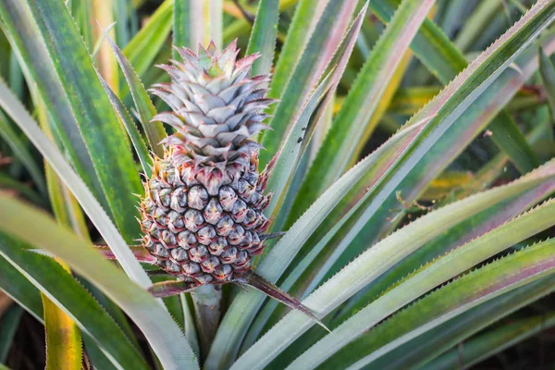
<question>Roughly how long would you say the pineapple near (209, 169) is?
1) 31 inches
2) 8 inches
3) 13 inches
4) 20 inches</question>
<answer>2)</answer>
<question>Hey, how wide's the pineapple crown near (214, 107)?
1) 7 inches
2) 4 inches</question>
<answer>2)</answer>
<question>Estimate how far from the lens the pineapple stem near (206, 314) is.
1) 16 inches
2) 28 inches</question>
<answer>2)</answer>
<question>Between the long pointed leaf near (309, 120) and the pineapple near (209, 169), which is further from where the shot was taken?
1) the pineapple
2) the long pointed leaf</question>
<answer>2)</answer>
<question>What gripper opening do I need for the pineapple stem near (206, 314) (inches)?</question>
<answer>1 inch</answer>
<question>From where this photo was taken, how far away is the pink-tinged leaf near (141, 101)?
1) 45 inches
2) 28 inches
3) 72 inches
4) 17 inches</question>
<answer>2)</answer>
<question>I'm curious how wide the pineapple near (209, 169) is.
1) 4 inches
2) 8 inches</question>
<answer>1)</answer>
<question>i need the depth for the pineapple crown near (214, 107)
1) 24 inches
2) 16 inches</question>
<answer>1)</answer>
